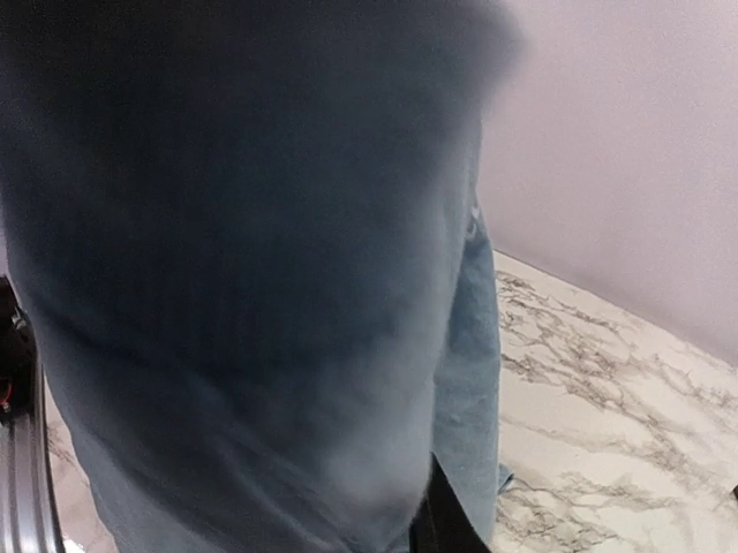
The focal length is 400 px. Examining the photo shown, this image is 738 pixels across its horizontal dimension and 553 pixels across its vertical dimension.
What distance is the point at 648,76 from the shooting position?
0.385 metres

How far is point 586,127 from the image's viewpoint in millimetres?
489

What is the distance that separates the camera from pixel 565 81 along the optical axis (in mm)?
489

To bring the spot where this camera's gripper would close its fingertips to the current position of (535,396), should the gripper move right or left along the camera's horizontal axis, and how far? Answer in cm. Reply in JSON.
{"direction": "right", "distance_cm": 17.9}

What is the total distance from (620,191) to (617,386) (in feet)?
0.912

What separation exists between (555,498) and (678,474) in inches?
5.50

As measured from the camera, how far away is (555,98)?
513mm

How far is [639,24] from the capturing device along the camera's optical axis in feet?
1.193

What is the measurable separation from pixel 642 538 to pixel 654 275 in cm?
38.1

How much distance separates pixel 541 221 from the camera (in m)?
0.602

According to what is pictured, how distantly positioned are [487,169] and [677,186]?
1.093 feet

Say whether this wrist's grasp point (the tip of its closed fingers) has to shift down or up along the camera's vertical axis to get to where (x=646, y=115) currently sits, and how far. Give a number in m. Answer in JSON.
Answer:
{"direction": "up", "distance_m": 0.263}

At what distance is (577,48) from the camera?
1.485 ft

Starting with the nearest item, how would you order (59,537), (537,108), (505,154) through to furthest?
1. (59,537)
2. (537,108)
3. (505,154)

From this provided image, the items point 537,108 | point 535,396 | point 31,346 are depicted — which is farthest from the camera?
point 537,108

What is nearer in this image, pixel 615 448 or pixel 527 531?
pixel 527 531

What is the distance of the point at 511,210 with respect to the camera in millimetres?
644

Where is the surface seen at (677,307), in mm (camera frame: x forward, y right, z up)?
(442, 455, -49)

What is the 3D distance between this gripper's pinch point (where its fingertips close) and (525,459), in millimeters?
278

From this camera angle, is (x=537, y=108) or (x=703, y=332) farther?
(x=537, y=108)

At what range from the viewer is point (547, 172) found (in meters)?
0.567

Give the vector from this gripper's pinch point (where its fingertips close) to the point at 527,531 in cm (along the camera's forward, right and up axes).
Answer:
(14.8, 12.8, -14.6)

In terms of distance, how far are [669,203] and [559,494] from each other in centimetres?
40.6

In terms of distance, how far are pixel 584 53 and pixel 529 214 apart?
11.01 inches

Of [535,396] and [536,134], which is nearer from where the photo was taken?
[535,396]

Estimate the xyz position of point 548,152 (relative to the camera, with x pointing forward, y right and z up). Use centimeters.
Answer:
(55.5, 29.5, 18.8)

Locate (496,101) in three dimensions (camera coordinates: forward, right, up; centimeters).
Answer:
(59.8, 22.9, 28.7)
